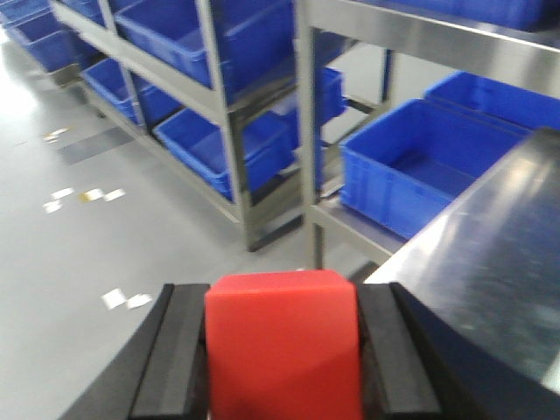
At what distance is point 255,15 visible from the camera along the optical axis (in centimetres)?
115.0

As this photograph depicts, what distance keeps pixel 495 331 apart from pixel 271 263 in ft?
3.71

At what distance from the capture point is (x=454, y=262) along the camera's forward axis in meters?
0.39

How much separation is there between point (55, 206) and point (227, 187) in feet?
2.52

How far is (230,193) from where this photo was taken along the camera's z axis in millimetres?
1446

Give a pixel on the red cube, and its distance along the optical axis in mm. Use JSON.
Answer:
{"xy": [282, 344], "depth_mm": 97}

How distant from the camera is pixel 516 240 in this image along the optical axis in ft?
1.33

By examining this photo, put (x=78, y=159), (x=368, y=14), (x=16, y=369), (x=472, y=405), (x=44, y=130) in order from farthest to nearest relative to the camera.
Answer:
1. (x=44, y=130)
2. (x=78, y=159)
3. (x=16, y=369)
4. (x=368, y=14)
5. (x=472, y=405)

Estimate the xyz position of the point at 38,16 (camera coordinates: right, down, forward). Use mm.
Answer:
(-1397, -1036, 2518)

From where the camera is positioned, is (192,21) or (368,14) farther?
(192,21)

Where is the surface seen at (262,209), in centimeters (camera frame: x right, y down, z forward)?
(-6.0, 4.9, 142.3)

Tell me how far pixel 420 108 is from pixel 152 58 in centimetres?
80.2

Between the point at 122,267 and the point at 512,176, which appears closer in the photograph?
the point at 512,176

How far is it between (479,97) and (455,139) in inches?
9.39

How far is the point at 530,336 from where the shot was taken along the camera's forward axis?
327 mm

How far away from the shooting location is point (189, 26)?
1.46 m

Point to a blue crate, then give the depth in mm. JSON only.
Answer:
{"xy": [420, 167], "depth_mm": 1131}

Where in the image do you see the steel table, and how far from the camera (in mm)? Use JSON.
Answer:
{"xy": [499, 254], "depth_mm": 393}

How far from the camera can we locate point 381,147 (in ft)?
3.73

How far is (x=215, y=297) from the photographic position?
9.6 cm
